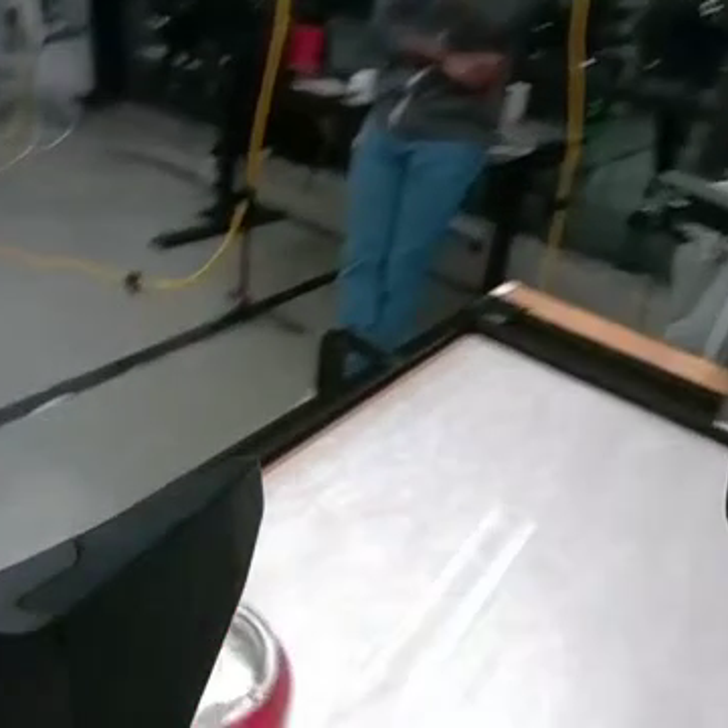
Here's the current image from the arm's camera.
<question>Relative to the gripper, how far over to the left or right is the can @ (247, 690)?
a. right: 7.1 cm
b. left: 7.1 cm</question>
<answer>b.</answer>
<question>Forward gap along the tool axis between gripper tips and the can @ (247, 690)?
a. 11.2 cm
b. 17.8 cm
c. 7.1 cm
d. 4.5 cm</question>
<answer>c.</answer>
